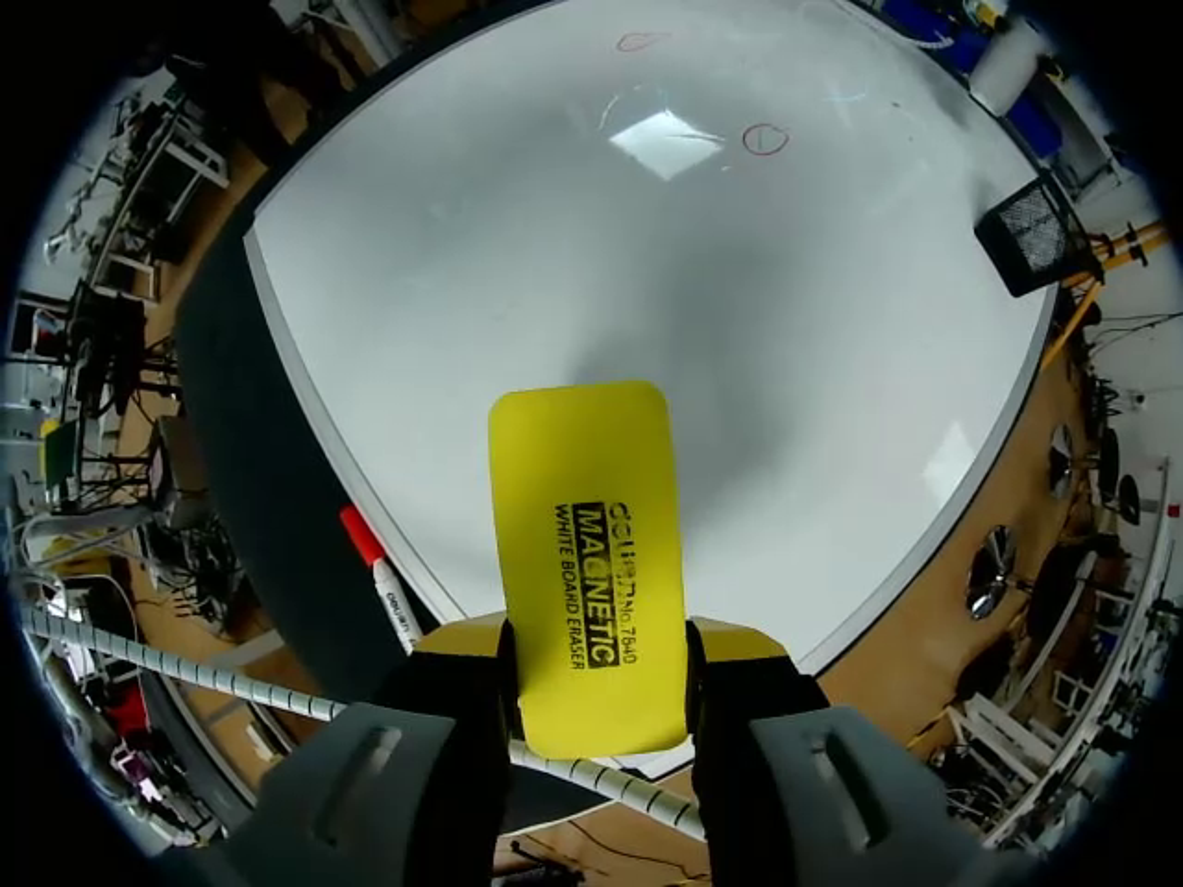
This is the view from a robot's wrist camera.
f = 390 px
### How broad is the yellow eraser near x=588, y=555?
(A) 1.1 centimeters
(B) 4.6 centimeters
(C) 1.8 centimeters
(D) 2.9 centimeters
(B) 4.6 centimeters

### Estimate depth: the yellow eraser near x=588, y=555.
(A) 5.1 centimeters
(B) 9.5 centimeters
(B) 9.5 centimeters

